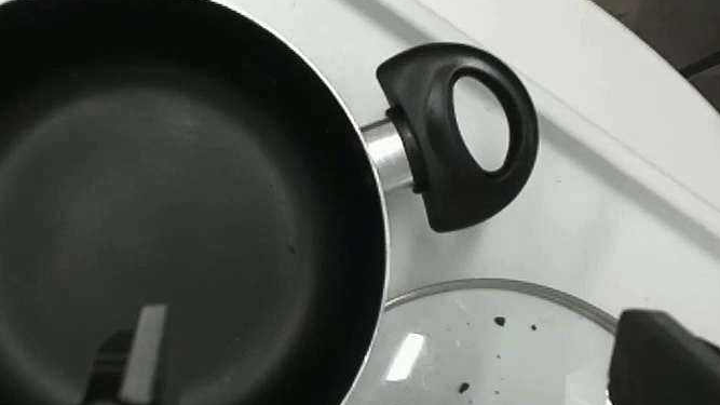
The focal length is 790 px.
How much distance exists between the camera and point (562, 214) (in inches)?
19.04

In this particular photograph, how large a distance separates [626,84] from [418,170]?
0.607 feet

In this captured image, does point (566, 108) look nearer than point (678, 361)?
No

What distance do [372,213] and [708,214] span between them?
212 mm

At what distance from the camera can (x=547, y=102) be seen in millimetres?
470

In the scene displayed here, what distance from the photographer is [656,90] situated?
0.498 metres

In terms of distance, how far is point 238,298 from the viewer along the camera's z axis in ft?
1.512

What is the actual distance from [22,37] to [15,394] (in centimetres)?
20.2

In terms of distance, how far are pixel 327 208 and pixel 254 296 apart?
0.226 feet

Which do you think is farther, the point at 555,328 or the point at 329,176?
the point at 555,328

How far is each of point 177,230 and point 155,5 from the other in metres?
0.136

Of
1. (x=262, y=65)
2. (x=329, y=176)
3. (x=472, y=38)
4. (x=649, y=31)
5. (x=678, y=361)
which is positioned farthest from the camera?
(x=649, y=31)

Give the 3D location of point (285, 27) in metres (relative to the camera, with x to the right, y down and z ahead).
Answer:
(-0.045, -0.103, 0.473)

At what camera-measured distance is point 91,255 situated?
0.450 metres

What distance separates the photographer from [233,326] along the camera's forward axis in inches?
18.11

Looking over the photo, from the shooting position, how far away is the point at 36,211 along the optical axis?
44.6 centimetres

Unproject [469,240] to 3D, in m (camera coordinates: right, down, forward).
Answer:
(0.062, 0.023, 0.476)

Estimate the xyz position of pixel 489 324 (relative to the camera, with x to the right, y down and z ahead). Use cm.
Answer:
(7.4, 7.1, 47.1)

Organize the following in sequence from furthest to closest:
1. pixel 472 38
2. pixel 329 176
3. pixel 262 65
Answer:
1. pixel 472 38
2. pixel 329 176
3. pixel 262 65

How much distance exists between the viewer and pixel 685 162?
497 millimetres

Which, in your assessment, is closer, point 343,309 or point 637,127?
point 343,309

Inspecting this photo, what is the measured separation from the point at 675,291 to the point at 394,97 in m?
0.228

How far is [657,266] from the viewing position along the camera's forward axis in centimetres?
48.7
